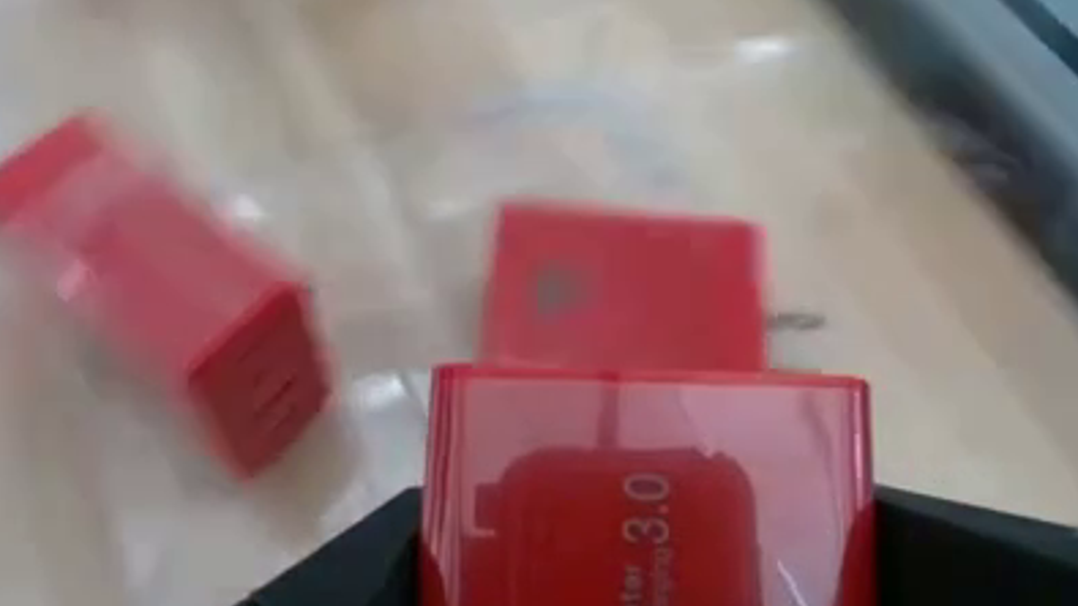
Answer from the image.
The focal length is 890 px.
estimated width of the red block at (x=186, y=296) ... 2.8 cm
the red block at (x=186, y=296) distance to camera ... 14.6 cm
